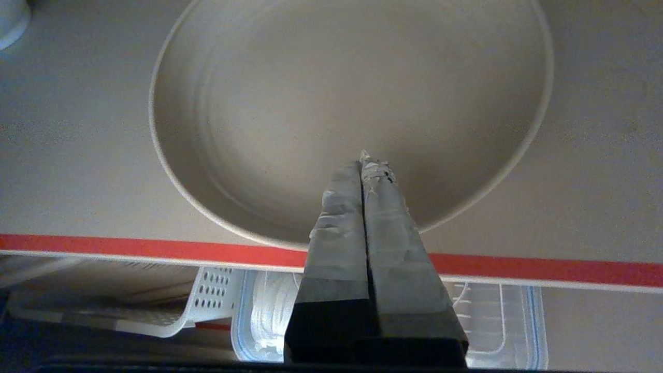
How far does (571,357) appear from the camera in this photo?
11.74 inches

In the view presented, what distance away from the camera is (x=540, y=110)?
143 mm

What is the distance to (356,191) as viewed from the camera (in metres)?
0.111

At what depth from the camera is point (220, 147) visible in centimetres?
19.0

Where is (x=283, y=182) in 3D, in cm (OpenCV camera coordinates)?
(-2.7, -0.3, 18.2)

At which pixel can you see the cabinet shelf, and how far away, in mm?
[129, 247], 186 mm

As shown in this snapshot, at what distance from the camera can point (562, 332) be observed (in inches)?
12.22

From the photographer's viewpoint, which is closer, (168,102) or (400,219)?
(400,219)

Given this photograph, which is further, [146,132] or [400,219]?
[146,132]

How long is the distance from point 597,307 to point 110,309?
0.540 meters

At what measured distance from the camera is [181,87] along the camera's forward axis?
195 millimetres

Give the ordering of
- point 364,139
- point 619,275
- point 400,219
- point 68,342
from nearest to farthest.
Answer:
point 400,219, point 619,275, point 364,139, point 68,342

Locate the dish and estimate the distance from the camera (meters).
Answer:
(321, 93), 0.202 meters

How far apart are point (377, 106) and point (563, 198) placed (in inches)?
4.10

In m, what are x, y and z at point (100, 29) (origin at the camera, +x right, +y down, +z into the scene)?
(-0.180, -0.123, 0.256)

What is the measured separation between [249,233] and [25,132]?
0.209 metres

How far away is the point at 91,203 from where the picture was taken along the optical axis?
201mm

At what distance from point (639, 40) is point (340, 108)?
6.53 inches

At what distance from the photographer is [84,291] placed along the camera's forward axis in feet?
1.316
